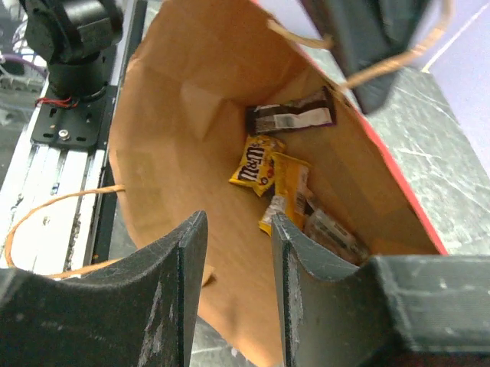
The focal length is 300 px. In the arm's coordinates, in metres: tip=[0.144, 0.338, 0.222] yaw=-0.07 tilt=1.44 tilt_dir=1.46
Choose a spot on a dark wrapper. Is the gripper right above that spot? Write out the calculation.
Dark wrapper: at (295, 118)
Where the gripper would land: (185, 296)
Offset right in the picture: about 0.124 m
Offset up in the picture: about 0.247 m
Picture right, in the arm's axes = (cos(yaw), sin(yaw)) = (cos(-0.07), sin(-0.07)) = (0.998, -0.070)
Picture up, in the arm's axes = (-sin(yaw), cos(yaw)) = (0.070, 0.998)
Move = offset right * picture right + offset up * picture up = 0.124 * (0.998, -0.070) + 0.247 * (0.070, 0.998) = (0.141, 0.238) m
Goal = tip + move = (0.144, 0.338) + (0.141, 0.238) = (0.285, 0.576) m
Length of the move = sqrt(0.141^2 + 0.238^2) = 0.277 m
Lined up (within 0.02 m)? 0.277 >= 0.02, so no
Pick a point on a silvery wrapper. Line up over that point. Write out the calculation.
Silvery wrapper: at (333, 233)
Where the gripper would land: (185, 296)
Offset right in the picture: about 0.180 m
Offset up in the picture: about 0.086 m
Picture right, in the arm's axes = (cos(yaw), sin(yaw)) = (cos(-0.07), sin(-0.07)) = (0.998, -0.070)
Picture up, in the arm's axes = (-sin(yaw), cos(yaw)) = (0.070, 0.998)
Move = offset right * picture right + offset up * picture up = 0.180 * (0.998, -0.070) + 0.086 * (0.070, 0.998) = (0.186, 0.073) m
Goal = tip + move = (0.144, 0.338) + (0.186, 0.073) = (0.330, 0.411) m
Length of the move = sqrt(0.186^2 + 0.073^2) = 0.200 m
Lined up before the move (within 0.02 m)? 0.200 >= 0.02, so no
